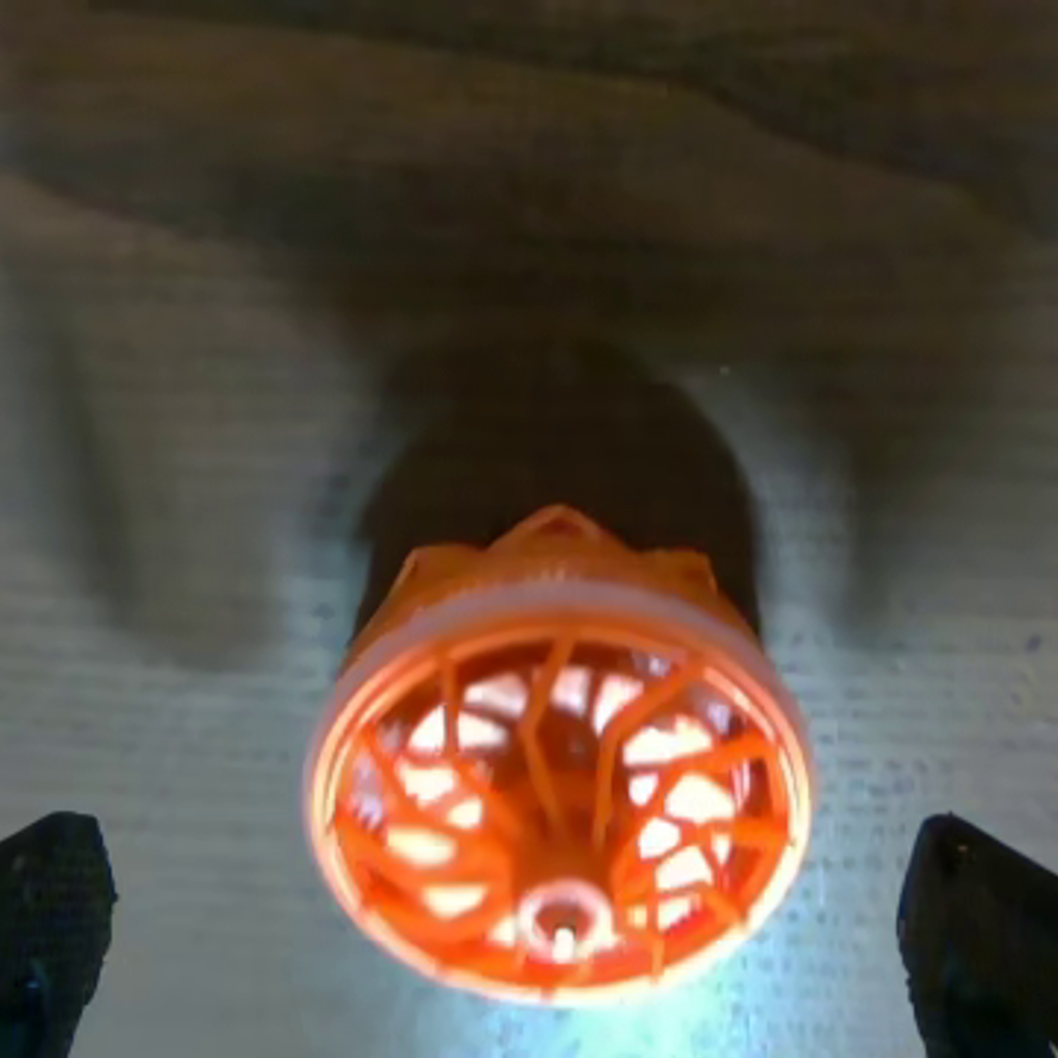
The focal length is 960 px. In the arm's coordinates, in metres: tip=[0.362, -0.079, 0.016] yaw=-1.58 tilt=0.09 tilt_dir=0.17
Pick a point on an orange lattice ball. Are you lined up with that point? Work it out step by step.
Orange lattice ball: pixel (559, 753)
Where the gripper would land: (479, 868)
Offset right in the image ~ 0.007 m
Offset up in the image ~ 0.015 m
Image right, in the arm's axes = (cos(yaw), sin(yaw)) = (cos(-1.58), sin(-1.58)) = (-0.009, -1.000)
Image up, in the arm's axes = (-sin(yaw), cos(yaw)) = (1.000, -0.009)
Move = offset right * image right + offset up * image up = 0.007 * (-0.009, -1.000) + 0.015 * (1.000, -0.009) = (0.015, -0.007) m
Goal = tip + move = (0.362, -0.079) + (0.015, -0.007) = (0.377, -0.086) m
Distance to move = sqrt(0.015**2 + (-0.007)**2) = 0.017 m
Lined up (within 0.02 m)? 0.017 < 0.02, so yes
